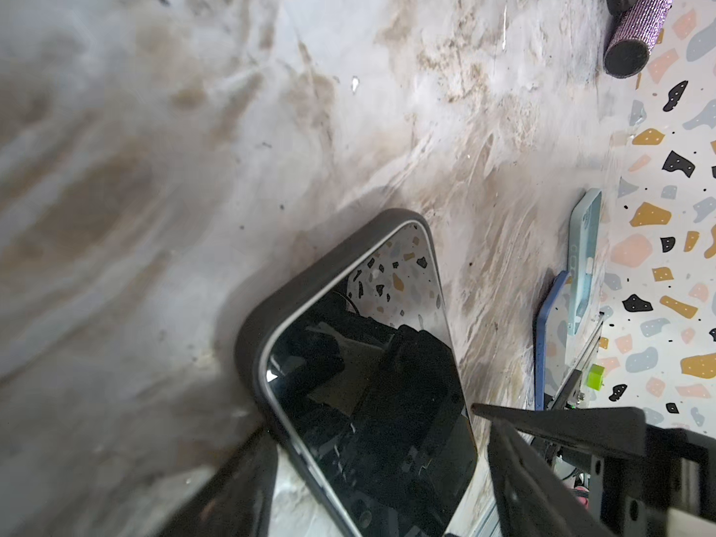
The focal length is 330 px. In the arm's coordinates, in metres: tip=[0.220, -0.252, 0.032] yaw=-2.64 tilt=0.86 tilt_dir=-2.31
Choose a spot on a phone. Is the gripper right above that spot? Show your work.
Phone: at (346, 363)
Spot straight below the gripper: (346, 427)
Offset right in the picture ~ 0.001 m
Offset up in the picture ~ 0.019 m
Picture right, in the arm's axes = (cos(yaw), sin(yaw)) = (cos(-2.64), sin(-2.64)) = (-0.877, -0.481)
Picture up, in the arm's axes = (-sin(yaw), cos(yaw)) = (0.481, -0.877)
Move = offset right * picture right + offset up * picture up = 0.001 * (-0.877, -0.481) + 0.019 * (0.481, -0.877) = (0.008, -0.017) m
Target = tip + move = (0.220, -0.252) + (0.008, -0.017) = (0.228, -0.269) m
Length of the move = sqrt(0.008**2 + (-0.017)**2) = 0.019 m
Lined up (within 0.02 m)? 0.019 < 0.02, so yes
